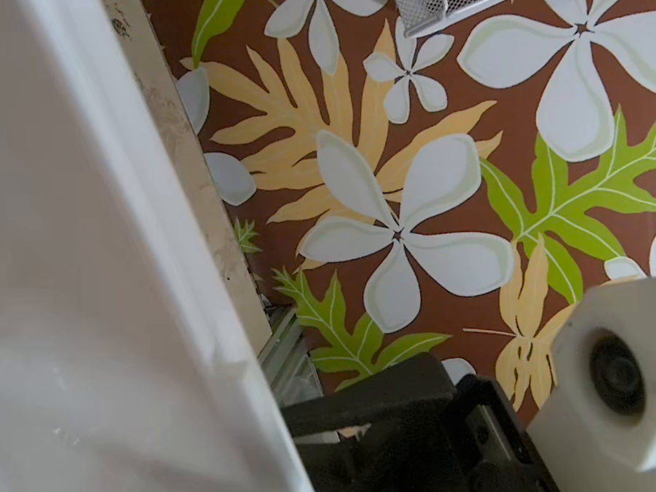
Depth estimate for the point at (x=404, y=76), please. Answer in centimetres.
52.8 cm.
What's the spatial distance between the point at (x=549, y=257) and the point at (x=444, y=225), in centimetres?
12.3 cm.
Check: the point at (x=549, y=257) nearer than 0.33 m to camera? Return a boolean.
False
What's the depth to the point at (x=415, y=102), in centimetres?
53.3 cm.
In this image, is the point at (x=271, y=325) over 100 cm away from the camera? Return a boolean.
False
